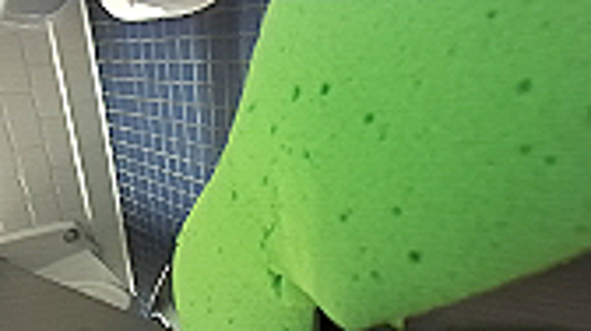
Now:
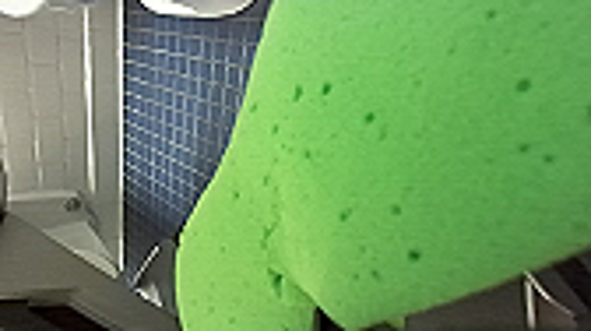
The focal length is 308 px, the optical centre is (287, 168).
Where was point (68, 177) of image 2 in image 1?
[62, 208]
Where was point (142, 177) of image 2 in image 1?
[139, 195]
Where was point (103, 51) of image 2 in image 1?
[76, 70]
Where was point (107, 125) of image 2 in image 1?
[92, 147]
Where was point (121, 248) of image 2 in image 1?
[129, 272]
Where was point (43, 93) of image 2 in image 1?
[20, 123]
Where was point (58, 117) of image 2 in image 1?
[40, 147]
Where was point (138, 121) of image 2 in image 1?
[126, 138]
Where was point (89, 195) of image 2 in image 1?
[87, 223]
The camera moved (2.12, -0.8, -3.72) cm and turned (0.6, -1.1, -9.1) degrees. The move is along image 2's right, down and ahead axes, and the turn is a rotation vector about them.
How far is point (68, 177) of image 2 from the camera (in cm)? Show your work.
In image 1: (62, 208)
Lens distortion: small
With the camera's turn undone = (62, 208) rotated by (-0.6, 1.1, 9.1) degrees = (67, 176)
Shift in x = 67 - 68 = -1 px, too small to triangulate
Depth ≈ 101.3 cm
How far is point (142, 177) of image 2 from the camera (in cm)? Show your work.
In image 1: (139, 195)
Lens distortion: small
With the camera's turn undone = (139, 195) rotated by (-0.6, 1.1, 9.1) degrees = (143, 175)
Shift in y = 175 - 177 = -2 px, too small to triangulate
Depth ≈ 105.6 cm
